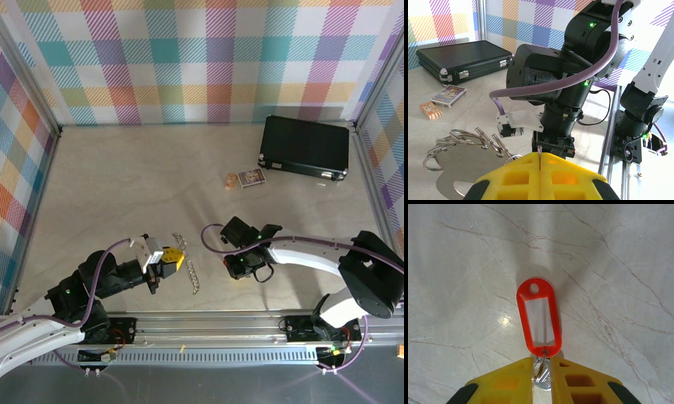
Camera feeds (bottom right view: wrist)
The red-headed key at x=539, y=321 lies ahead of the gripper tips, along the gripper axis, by 0.017 metres.
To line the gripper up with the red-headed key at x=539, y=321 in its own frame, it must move 0.019 metres up.
